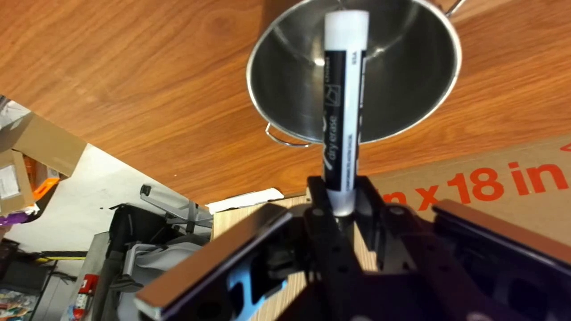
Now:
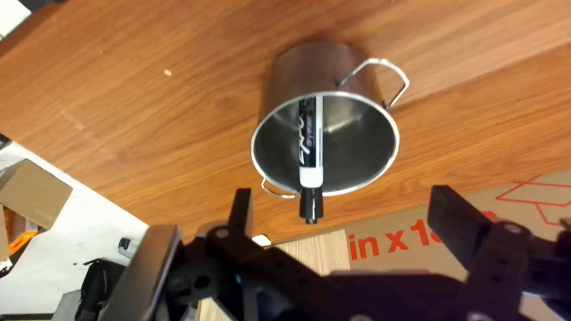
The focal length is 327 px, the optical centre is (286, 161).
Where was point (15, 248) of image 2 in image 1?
[40, 194]
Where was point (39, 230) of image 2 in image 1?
[61, 177]
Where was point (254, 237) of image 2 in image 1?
[265, 190]
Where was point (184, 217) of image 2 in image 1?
[185, 168]
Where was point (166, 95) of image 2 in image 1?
[141, 15]
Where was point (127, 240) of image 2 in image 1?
[148, 187]
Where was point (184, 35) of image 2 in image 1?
out of view
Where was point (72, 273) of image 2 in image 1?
[100, 216]
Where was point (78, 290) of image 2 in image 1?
[107, 232]
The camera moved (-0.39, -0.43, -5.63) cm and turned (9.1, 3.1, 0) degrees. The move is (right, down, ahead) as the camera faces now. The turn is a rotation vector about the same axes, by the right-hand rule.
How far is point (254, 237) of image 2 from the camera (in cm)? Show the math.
In image 1: (265, 190)
Lens distortion: small
Corrected for the turn = (265, 190) rotated by (-9.1, -3.1, 0) degrees = (246, 244)
Shift in x = 246 - 254 = -8 px, too small to triangulate
Depth by eye: about 44.4 cm
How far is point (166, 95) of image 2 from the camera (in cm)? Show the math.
In image 1: (141, 15)
Lens distortion: small
Corrected for the turn = (141, 15) rotated by (-9.1, -3.1, 0) degrees = (128, 71)
Shift in x = 128 - 166 = -38 px
Pixels from centre = 128 - 286 = -158 px
Depth = (focal length * move right - pixels from centre * move ahead) / shift = (327 * (-0.39) - (-158) * (-5.63)) / (-38) = (-127.53 - 889.54) / (-38) = -1017.07 / (-38) = 26.8 cm
